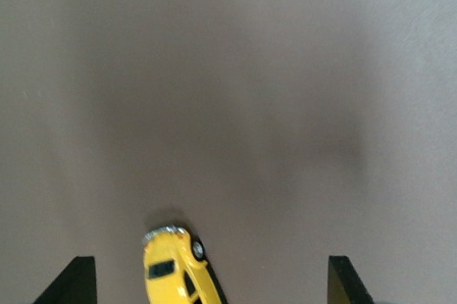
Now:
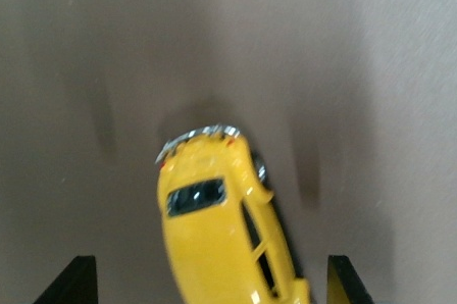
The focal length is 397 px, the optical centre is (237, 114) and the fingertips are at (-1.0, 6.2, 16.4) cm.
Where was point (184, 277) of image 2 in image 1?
out of view
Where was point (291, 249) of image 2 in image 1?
[219, 290]
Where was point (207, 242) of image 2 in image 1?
[167, 294]
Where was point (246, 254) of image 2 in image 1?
[186, 300]
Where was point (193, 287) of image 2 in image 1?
out of view
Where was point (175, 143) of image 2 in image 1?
[152, 234]
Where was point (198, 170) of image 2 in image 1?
[162, 255]
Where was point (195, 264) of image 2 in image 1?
out of view
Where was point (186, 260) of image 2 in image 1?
[158, 303]
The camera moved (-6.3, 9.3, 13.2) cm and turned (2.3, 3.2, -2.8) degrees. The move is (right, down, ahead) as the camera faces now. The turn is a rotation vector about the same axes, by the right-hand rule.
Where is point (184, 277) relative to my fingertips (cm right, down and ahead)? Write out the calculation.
Match in image 1: out of view, so can't triangulate
Depth ≈ 15.7 cm
Right of the camera = (x − centre x) × depth / focal length = (184 − 237) × 15.7 / 397 = -2.1 cm
Down from the camera = (y − centre y) × depth / focal length = (277 − 114) × 15.7 / 397 = 6.4 cm
Offset = (right, down, depth) − fingertips = (-2.1, 6.4, 15.7) − (-1.0, 6.2, 16.4) = (-1.1, 0.2, -0.7) cm
Is that point where the fingertips would close? yes
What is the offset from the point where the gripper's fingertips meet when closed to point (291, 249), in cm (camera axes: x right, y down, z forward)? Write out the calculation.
Match in image 1: (219, 290)
Lens distortion: small
With the camera's turn undone = (219, 290) rotated by (-2.3, -3.2, 2.8) degrees = (187, 309)
Shift in x = 187 − 291 = -104 px
Pixels from centre = 187 − 237 = -50 px
Depth = (focal length × move right − pixels from centre × move ahead) / shift = (397 × (-6.3) − (-50) × 13.2) / (-104) = (-2501.1 − (-660)) / (-104) = -1841.1 / (-104) = 17.7 cm
Right of the camera = (x − centre x) × depth / focal length = (291 − 237) × 17.7 / 397 = 2.4 cm
Down from the camera = (y − centre y) × depth / focal length = (249 − 114) × 17.7 / 397 = 6.0 cm
Offset = (right, down, depth) − fingertips = (2.4, 6.0, 17.7) − (-1.0, 6.2, 16.4) = (3.4, -0.2, 1.3) cm
Is that point where the fingertips would close? maybe
